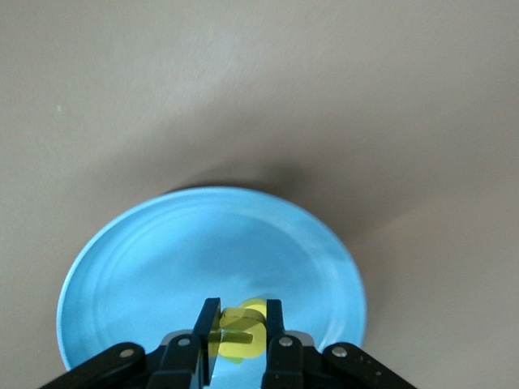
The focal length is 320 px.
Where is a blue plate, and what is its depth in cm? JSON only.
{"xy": [235, 245], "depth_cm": 20.9}
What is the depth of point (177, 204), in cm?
18.9
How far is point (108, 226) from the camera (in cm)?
18.2
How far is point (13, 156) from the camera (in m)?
0.19
